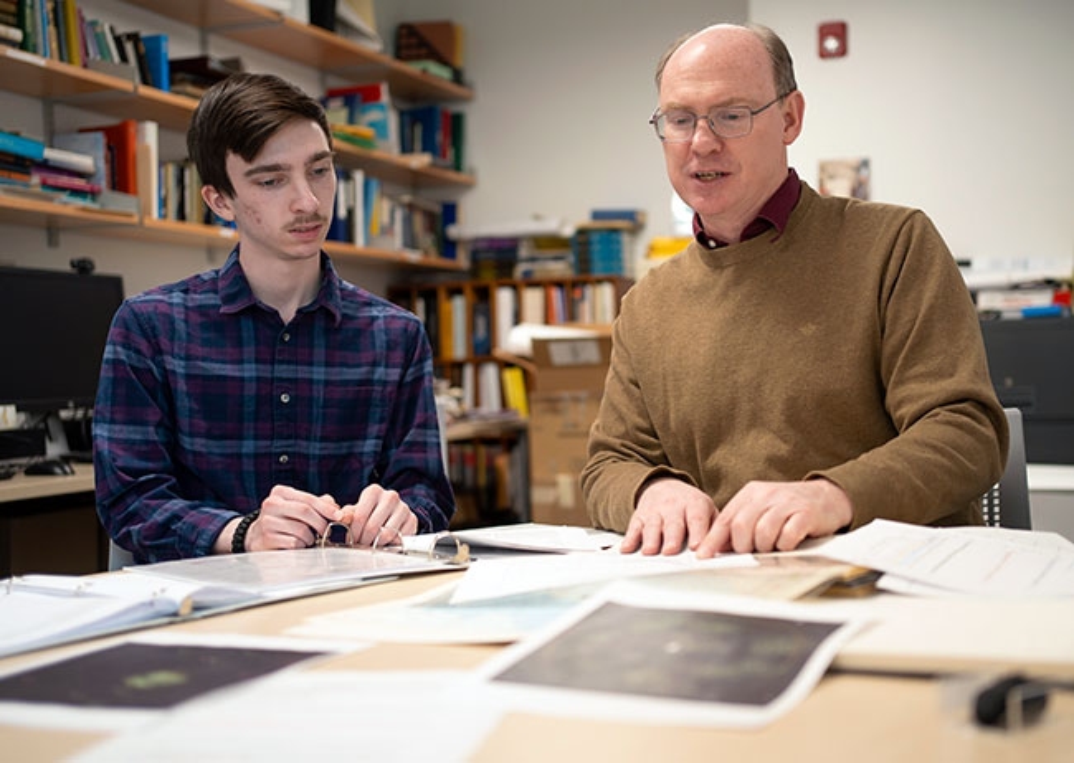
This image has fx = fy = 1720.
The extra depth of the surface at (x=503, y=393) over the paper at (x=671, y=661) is 3.32 m.
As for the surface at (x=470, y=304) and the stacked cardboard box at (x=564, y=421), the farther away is the surface at (x=470, y=304).
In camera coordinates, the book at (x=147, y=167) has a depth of 3.53 m.
